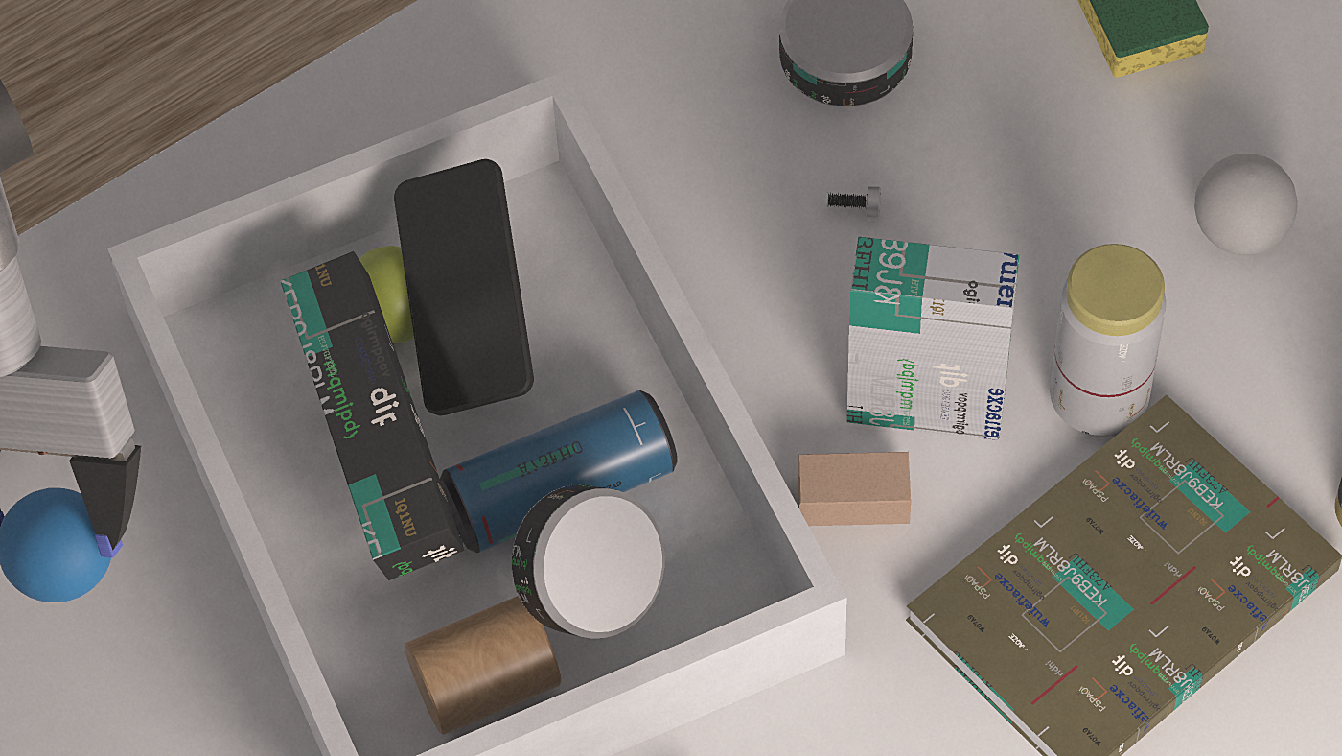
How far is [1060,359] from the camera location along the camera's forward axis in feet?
6.69

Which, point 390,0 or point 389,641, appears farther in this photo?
point 390,0

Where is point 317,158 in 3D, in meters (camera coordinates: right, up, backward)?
(-0.225, 0.139, -2.205)

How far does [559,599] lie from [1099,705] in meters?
0.32

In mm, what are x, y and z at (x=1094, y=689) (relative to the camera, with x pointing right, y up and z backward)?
(242, -178, -1983)

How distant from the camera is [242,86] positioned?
119.87 inches

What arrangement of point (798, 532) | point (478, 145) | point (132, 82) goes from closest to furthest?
point (798, 532) → point (478, 145) → point (132, 82)

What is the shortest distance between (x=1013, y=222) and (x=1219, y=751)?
37.4cm

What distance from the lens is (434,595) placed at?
2044mm

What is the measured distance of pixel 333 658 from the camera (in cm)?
202.6

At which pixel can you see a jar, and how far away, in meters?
(1107, 339), 1.988 meters

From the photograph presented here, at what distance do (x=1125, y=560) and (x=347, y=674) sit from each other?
459 mm

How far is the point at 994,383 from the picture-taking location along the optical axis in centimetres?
202.8

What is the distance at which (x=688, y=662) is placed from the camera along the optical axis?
1938 mm

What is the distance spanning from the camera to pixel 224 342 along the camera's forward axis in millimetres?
2135

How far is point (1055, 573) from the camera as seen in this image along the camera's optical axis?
2020 millimetres

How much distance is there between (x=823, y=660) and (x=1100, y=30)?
47.2 cm

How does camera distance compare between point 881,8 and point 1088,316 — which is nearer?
point 1088,316
